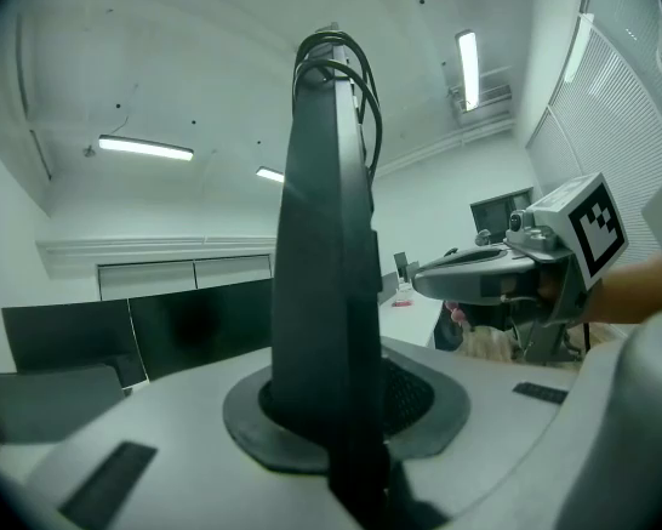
<question>Less than 1 m from the camera: is that where the surface at column 190, row 285 is?</question>
<answer>No.</answer>
<question>Measure the surface at column 263, row 147 to the surface at column 406, row 303, straight line. Round it.</question>
<answer>3.2 m.</answer>
<question>Does the surface at column 400, row 170 or the surface at column 197, row 161 sit farther from the camera?</question>
<answer>The surface at column 400, row 170.</answer>
<question>What's the distance to the surface at column 235, row 214 from the camera position? Round it.</question>
<answer>3.4 m.</answer>
